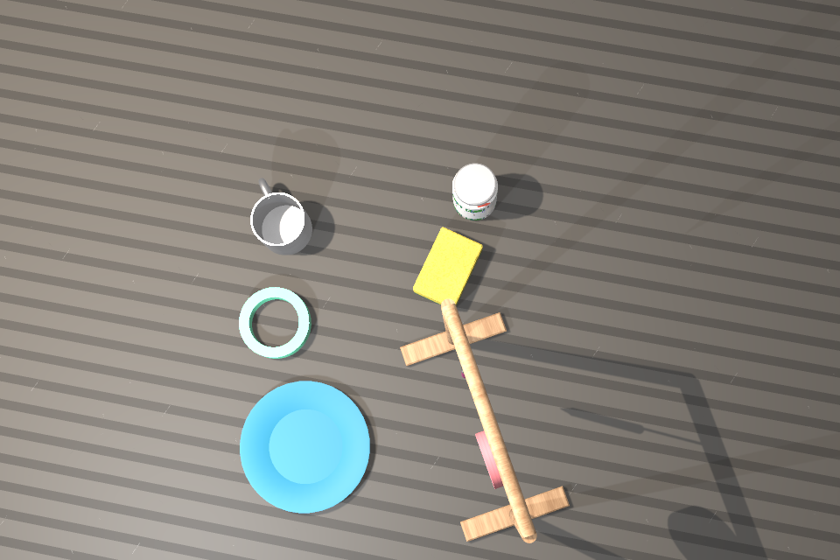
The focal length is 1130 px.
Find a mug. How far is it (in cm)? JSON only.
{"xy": [280, 221], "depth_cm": 174.9}
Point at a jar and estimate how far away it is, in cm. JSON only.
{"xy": [474, 192], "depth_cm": 163.3}
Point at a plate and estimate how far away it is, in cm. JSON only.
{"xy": [304, 446], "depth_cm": 169.7}
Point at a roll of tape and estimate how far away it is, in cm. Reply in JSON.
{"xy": [256, 304], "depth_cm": 171.2}
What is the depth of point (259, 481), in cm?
168.4
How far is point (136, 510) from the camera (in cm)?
169.8
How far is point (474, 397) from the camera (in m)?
1.282
